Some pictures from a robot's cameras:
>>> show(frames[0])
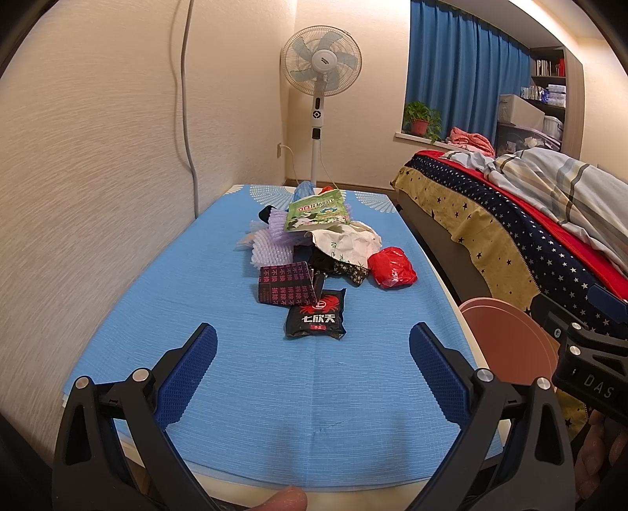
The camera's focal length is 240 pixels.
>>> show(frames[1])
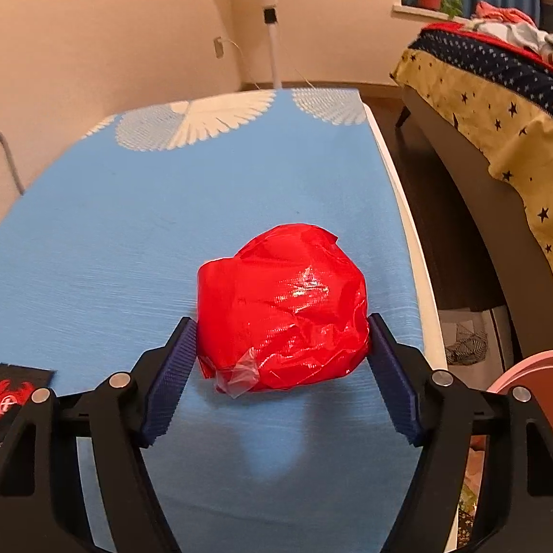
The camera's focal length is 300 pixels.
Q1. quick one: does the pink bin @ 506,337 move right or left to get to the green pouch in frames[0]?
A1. left

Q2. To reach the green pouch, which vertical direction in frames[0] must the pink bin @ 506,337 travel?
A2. up

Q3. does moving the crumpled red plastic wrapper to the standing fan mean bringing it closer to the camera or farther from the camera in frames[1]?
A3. farther

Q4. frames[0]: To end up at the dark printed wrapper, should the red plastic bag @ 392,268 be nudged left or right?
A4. left

